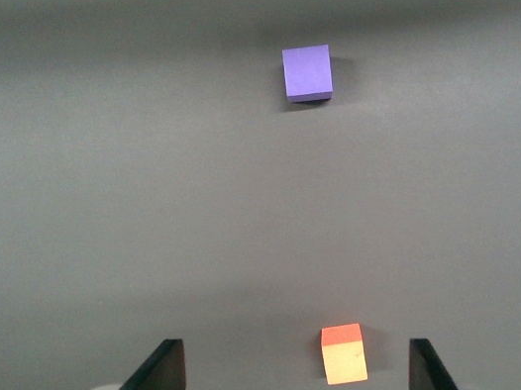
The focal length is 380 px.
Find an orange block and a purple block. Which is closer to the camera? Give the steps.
Orange block: pixel (345, 353), depth ≈ 57.1 cm
Purple block: pixel (307, 72), depth ≈ 51.4 cm
Depths: 51.4 < 57.1
Answer: purple block
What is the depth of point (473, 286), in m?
0.61
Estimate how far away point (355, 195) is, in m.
0.59
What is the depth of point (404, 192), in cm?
58.6
